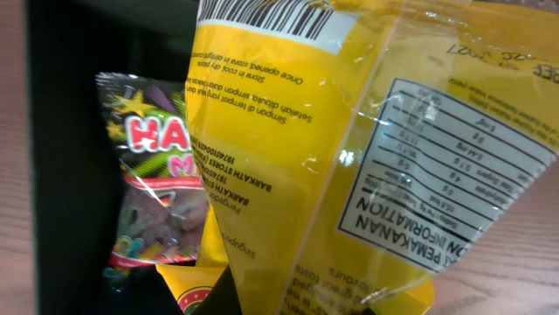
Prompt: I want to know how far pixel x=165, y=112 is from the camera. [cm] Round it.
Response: 18 centimetres.

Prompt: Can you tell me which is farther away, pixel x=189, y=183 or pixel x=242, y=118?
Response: Pixel x=189, y=183.

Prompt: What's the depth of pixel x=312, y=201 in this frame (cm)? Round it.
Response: 7 centimetres.

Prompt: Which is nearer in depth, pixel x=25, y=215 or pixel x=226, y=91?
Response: Pixel x=226, y=91.

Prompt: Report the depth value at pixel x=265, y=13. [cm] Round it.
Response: 7 centimetres.

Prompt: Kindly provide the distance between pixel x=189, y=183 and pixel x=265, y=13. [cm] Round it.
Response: 16 centimetres.

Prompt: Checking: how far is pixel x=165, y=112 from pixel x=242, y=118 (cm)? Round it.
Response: 13 centimetres.

